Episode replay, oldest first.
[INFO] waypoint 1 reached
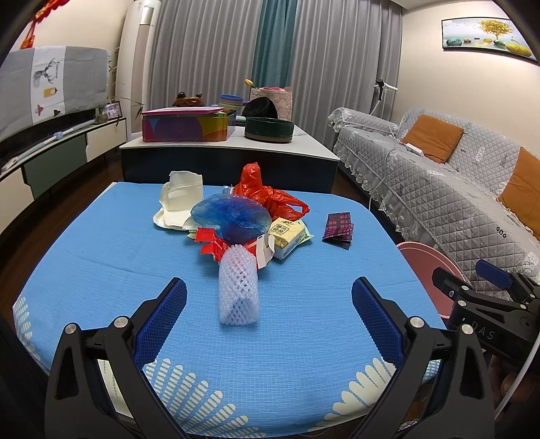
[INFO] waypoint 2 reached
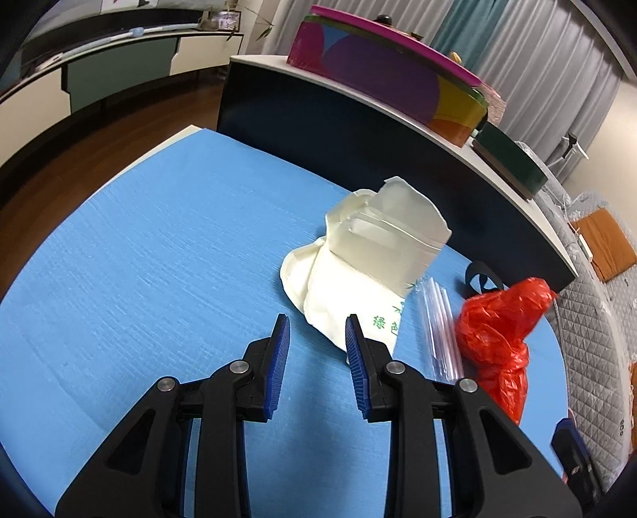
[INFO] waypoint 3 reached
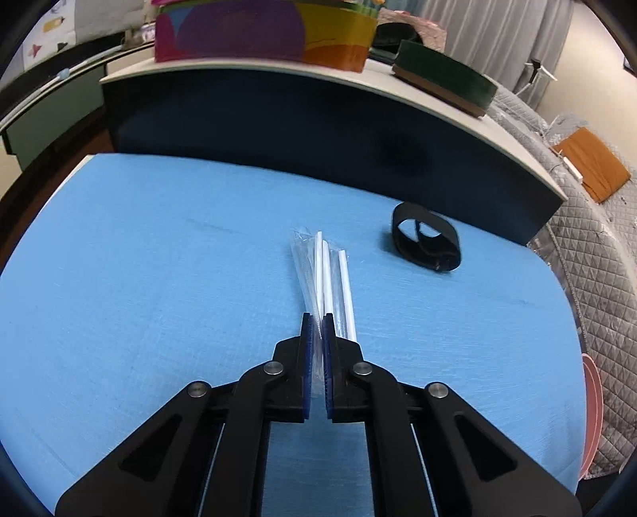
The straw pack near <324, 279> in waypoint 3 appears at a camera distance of 6.0 inches.
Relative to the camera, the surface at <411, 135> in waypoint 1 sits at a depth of 52.3 inches.
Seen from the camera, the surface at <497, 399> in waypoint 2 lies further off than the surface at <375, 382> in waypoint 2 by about 2.0 inches.
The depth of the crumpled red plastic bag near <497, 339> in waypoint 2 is 5.4 inches.
